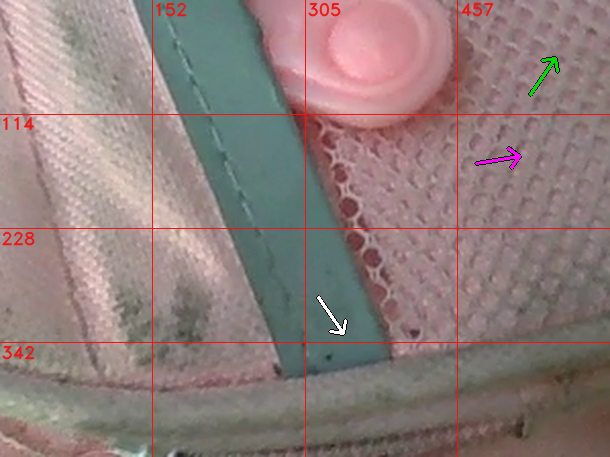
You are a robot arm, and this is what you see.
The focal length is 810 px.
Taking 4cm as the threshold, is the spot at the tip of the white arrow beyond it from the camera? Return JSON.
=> {"result": true}
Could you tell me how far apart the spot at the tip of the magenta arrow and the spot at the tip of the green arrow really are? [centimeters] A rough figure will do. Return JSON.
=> {"result_cm": 1}
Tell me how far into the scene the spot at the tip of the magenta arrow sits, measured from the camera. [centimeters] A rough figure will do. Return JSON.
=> {"result_cm": 9}
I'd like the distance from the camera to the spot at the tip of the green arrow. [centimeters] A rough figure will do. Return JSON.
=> {"result_cm": 9}
